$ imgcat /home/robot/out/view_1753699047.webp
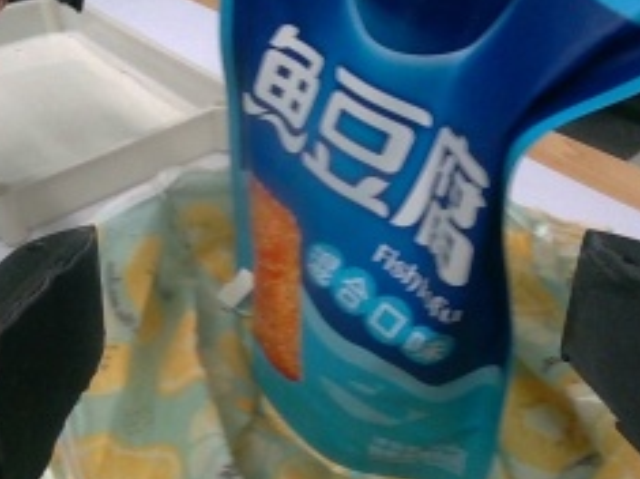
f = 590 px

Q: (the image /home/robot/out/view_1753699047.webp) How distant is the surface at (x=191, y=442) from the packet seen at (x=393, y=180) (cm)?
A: 10.6
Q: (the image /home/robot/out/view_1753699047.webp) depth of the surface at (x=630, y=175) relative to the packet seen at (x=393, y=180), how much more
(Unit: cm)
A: 29.0
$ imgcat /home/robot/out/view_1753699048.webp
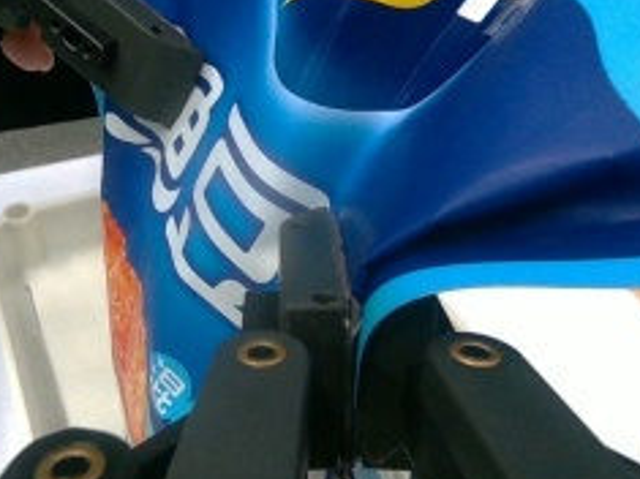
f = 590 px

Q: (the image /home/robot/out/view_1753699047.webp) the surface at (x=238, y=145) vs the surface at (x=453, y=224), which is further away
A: surface at (x=238, y=145)
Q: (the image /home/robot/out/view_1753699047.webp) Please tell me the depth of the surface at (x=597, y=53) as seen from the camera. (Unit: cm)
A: 12.7
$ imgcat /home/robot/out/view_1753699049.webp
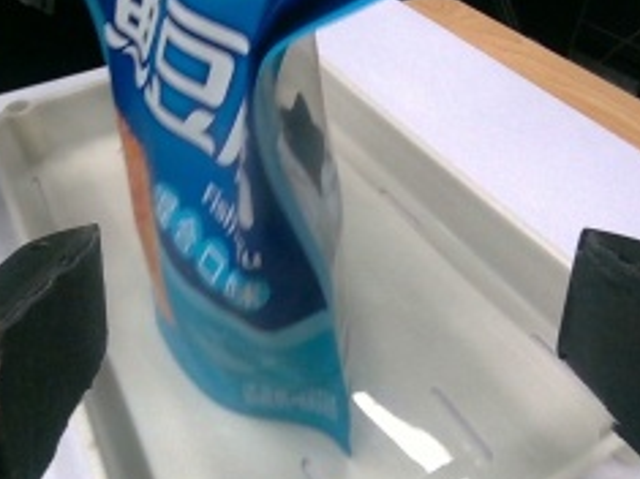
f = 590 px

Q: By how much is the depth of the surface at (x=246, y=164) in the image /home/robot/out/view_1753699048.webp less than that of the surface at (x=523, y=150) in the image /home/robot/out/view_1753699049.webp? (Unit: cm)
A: 24.7
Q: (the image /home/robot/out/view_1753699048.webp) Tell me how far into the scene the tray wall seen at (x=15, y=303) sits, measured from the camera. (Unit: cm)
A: 29.8
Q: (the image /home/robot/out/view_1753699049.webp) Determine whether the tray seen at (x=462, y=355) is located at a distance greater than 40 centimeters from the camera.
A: No.
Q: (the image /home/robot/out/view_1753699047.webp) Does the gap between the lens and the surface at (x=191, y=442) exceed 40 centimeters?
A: No.
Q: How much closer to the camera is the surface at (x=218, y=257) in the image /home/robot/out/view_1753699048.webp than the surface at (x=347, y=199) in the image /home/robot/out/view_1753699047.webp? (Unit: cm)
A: 4.5
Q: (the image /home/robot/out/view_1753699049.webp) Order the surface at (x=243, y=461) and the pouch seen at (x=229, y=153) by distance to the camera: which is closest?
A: pouch seen at (x=229, y=153)
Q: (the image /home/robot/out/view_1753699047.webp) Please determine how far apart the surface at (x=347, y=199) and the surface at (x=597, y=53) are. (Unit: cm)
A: 8.5
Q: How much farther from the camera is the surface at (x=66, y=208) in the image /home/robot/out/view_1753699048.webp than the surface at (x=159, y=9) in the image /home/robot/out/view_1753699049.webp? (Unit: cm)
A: 17.1
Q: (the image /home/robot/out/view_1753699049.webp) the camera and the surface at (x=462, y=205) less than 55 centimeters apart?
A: Yes.
